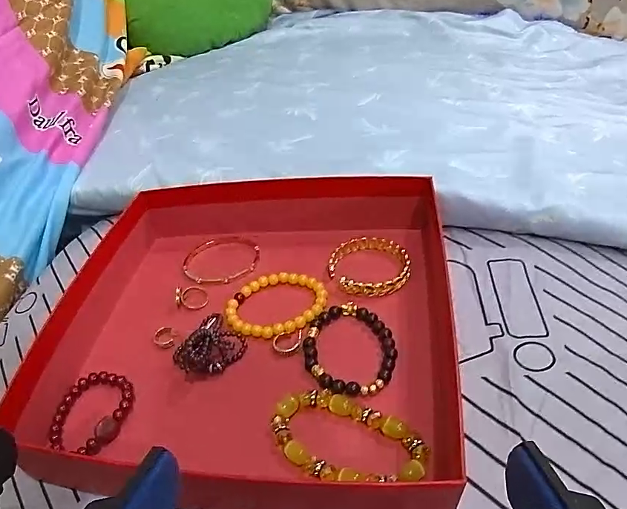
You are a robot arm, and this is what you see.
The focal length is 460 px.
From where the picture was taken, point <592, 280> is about 29.4 centimeters away.
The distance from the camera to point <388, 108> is 49.1 centimeters.
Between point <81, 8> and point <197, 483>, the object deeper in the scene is point <81, 8>.
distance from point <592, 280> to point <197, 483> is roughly 29.3 centimeters
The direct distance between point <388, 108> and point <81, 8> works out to 55.8 centimeters.
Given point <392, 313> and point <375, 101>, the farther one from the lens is point <375, 101>.
